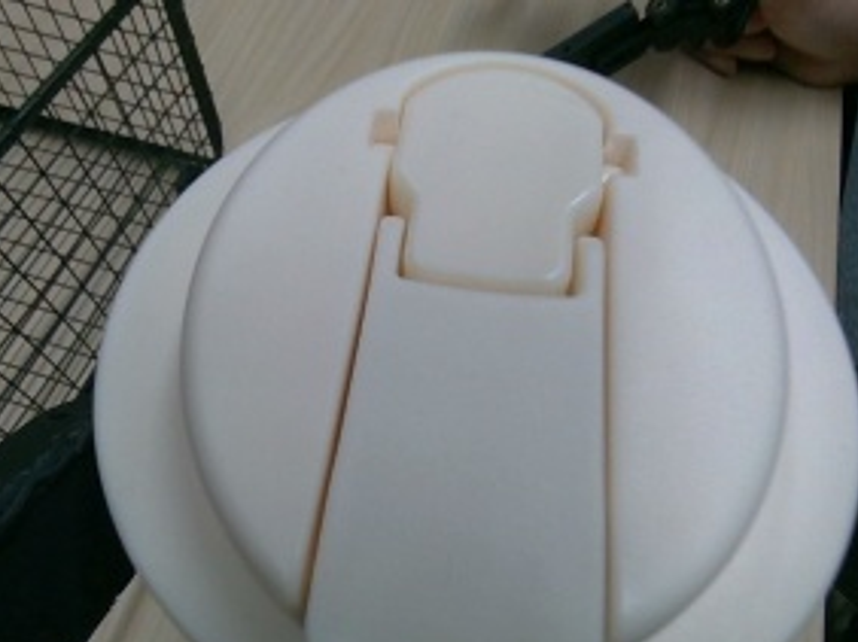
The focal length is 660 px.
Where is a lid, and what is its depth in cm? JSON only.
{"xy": [467, 479], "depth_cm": 5.1}
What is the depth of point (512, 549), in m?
0.049
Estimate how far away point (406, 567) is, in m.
0.049
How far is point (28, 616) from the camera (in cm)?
6.2
